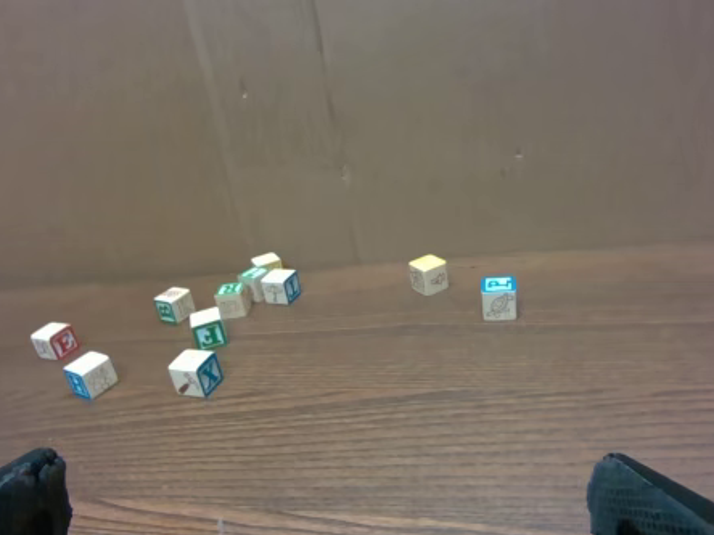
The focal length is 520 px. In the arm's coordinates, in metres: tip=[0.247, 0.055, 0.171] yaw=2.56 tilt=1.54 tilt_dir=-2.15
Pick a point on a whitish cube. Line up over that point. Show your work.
Whitish cube: pixel (90, 371)
Spot straight below the gripper: below the picture
Error right in the picture ≈ -0.264 m
Error up in the picture ≈ 0.320 m
Picture right, in the arm's axes = (cos(yaw), sin(yaw)) = (cos(2.56), sin(2.56)) = (-0.836, 0.549)
Picture up, in the arm's axes = (-sin(yaw), cos(yaw)) = (-0.549, -0.836)
Move = error right × picture right + error up × picture up = -0.264 × (-0.836, 0.549) + 0.320 × (-0.549, -0.836) = (0.045, -0.412) m
Goal = tip + move = (0.247, 0.055) + (0.045, -0.412) = (0.292, -0.357) m
Length of the move = √(0.045² + (-0.412)²) = 0.414 m
Lined up already (within 0.02 m)? 0.414 ≥ 0.02, so no
